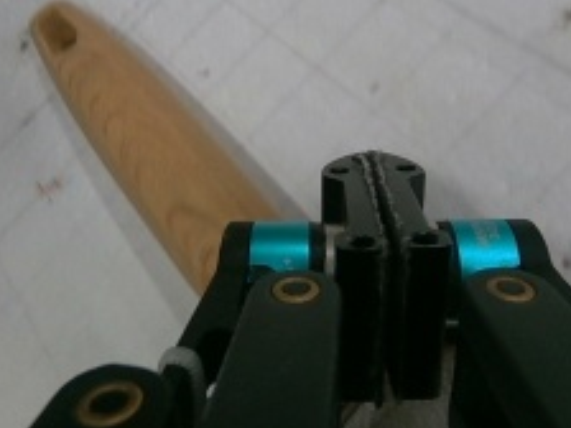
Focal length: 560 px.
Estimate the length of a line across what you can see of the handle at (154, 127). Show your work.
Real size ≈ 2.5 cm
Edge pixels: (105, 162), (191, 102)
Apparent size = √((191 − 105)² + (162 − 102)²) = 105 px
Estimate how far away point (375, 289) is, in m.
0.07
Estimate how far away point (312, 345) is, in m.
0.06
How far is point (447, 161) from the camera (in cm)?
11.5
